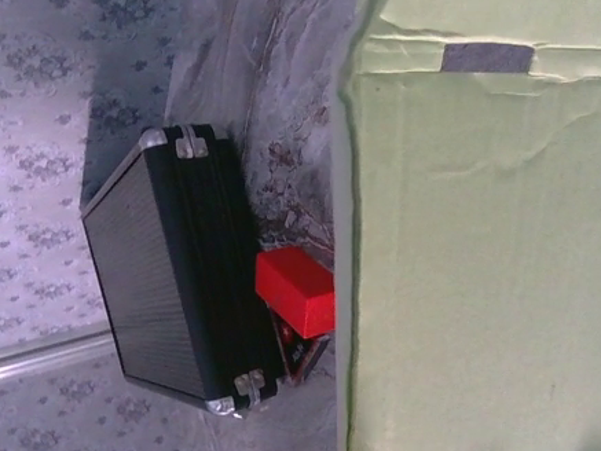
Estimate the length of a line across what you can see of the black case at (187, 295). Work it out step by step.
Real size: about 19.9 cm
Edges: (145, 132), (218, 413)
Apparent size = sqrt((218 - 145)^2 + (413 - 132)^2) = 290 px
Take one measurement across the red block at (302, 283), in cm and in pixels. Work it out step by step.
Real size: about 3.9 cm
Edges: (277, 311), (320, 265)
Apparent size = sqrt((320 - 277)^2 + (311 - 265)^2) = 63 px
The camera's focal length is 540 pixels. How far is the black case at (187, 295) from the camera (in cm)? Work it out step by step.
Depth = focal length * real size / apparent size = 540 * 19.9 / 290 = 37.1 cm
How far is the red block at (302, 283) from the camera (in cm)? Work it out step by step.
Depth = focal length * real size / apparent size = 540 * 3.9 / 63 = 33.4 cm
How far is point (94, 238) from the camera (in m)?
0.57
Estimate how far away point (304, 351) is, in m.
0.37
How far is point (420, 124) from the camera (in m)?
0.15
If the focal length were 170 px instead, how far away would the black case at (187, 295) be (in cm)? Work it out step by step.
Depth = focal length * real size / apparent size = 170 * 19.9 / 290 = 11.7 cm
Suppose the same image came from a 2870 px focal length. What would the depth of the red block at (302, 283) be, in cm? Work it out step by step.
Depth = focal length * real size / apparent size = 2870 * 3.9 / 63 = 177.7 cm
